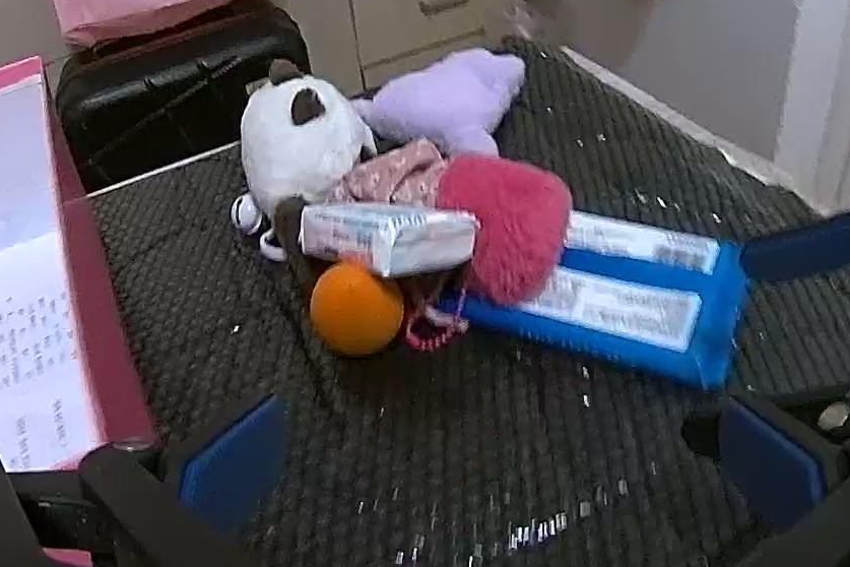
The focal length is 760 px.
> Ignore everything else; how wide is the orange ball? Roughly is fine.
40 millimeters
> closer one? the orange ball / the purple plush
The orange ball
